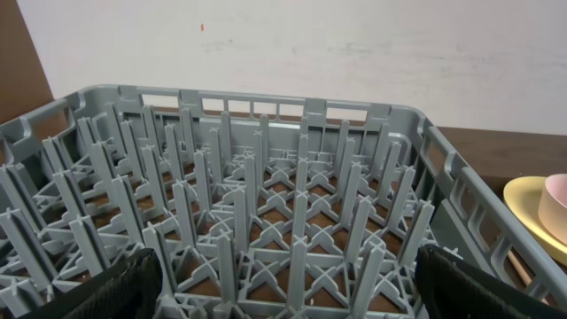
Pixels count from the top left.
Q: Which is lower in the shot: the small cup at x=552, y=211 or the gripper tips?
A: In the shot, the gripper tips appear lower than the small cup at x=552, y=211.
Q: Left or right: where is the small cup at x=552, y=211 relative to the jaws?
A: Pretty sure it's right.
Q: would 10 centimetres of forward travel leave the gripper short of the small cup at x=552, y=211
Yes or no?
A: yes
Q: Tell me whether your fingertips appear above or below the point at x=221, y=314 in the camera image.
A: In the camera image, the fingertips are above the point at x=221, y=314.
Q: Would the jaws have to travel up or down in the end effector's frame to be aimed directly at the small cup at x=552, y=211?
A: Go down.
